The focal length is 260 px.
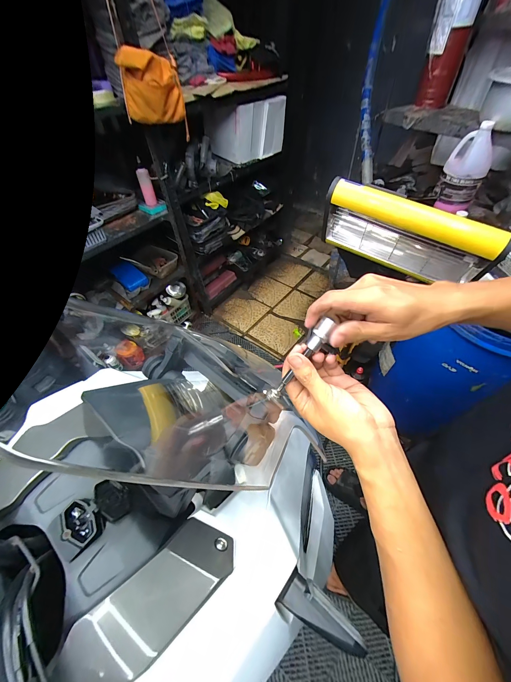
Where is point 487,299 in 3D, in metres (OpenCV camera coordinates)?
(0.234, -0.041, 0.266)

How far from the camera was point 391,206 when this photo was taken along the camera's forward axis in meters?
0.616

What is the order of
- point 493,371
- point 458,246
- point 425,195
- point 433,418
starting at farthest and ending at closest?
point 425,195 → point 433,418 → point 493,371 → point 458,246

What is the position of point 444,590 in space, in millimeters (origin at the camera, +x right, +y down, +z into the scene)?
(161, 213, 226)

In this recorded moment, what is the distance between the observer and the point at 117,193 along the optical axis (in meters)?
1.203

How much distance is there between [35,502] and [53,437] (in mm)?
71

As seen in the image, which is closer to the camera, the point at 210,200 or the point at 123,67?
the point at 123,67

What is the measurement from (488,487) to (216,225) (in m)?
1.507

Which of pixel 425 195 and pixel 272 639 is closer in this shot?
pixel 272 639

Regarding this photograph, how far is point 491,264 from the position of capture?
1.882 feet

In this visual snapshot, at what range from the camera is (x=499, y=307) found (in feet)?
0.870

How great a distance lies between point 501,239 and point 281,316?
1.329 metres

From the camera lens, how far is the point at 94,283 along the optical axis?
1439 millimetres

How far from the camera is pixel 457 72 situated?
3.632ft

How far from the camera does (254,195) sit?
1721mm

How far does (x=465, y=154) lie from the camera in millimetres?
988

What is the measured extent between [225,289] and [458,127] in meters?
1.383

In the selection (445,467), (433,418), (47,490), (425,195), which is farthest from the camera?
(425,195)

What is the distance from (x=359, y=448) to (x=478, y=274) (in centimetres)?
58.9

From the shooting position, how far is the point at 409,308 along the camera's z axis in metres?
0.254

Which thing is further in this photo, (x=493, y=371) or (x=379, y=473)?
(x=493, y=371)

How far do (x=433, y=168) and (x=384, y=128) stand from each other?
691 mm

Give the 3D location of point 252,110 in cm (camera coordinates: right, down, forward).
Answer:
(-1.7, -115.7, 133.0)
